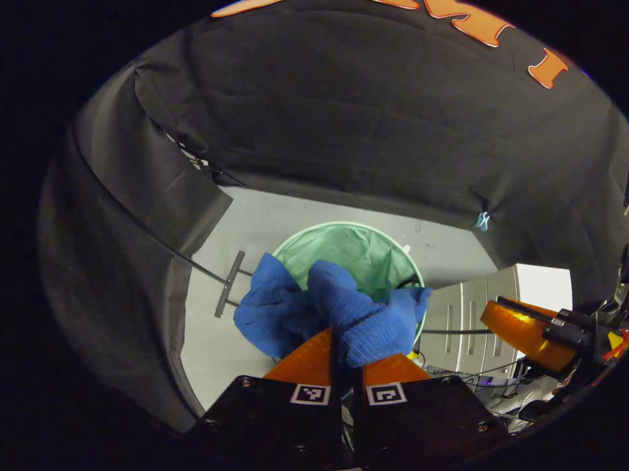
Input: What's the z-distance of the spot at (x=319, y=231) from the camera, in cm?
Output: 42.8 centimetres.
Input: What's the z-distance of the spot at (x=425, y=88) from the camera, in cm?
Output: 37.3 centimetres.
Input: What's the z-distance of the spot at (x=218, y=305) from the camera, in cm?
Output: 70.6 centimetres.
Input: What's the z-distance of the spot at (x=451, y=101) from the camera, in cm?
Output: 37.3 centimetres.
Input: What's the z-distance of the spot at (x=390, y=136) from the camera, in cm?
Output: 59.3 centimetres.
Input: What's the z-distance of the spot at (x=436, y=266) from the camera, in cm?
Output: 89.8 centimetres.
